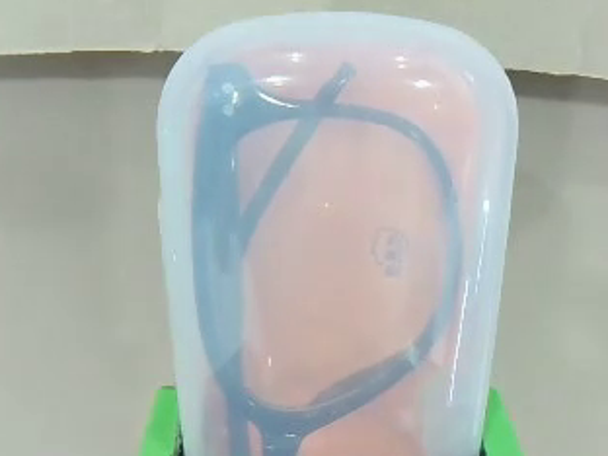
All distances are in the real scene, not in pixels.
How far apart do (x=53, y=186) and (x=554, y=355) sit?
0.227 meters

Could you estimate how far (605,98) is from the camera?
10.84 inches

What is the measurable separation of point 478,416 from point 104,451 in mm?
227

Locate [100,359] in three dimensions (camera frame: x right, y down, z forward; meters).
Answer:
(-0.088, 0.055, 0.292)

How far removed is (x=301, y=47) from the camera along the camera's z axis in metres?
0.110

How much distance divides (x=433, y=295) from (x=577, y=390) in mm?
224

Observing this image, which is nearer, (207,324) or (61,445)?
(207,324)

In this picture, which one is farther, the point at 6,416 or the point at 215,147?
the point at 6,416

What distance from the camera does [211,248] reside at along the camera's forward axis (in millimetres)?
115

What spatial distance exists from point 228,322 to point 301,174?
0.089 ft

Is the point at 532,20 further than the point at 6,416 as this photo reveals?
No

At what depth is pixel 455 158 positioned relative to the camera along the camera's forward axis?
0.111m

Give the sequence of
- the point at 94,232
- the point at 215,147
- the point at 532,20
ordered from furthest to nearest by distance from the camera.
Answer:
1. the point at 94,232
2. the point at 532,20
3. the point at 215,147

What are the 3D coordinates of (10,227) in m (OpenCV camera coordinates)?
(-0.123, -0.001, 0.279)

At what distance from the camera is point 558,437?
0.306m

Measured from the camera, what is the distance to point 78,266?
0.283 metres

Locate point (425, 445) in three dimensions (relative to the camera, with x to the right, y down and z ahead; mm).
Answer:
(21, 38, 119)

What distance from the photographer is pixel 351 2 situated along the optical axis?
223mm

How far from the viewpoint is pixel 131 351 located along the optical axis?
0.955ft

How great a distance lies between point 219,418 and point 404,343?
0.035 metres

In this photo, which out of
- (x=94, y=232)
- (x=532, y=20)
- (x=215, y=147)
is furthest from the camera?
(x=94, y=232)

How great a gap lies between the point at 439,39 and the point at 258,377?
0.063m

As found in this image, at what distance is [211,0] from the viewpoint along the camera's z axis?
8.78 inches
